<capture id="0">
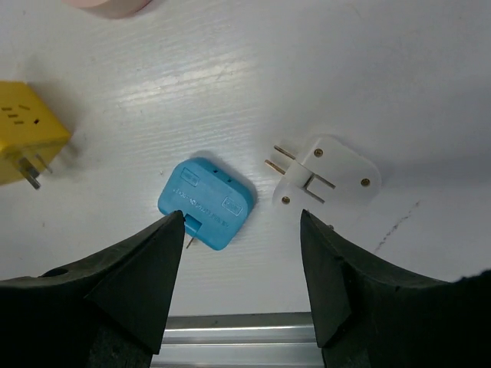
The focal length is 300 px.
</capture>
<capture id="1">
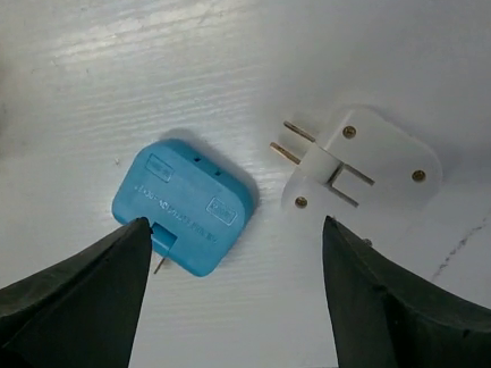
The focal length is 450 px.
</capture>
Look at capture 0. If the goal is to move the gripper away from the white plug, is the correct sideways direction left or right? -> left
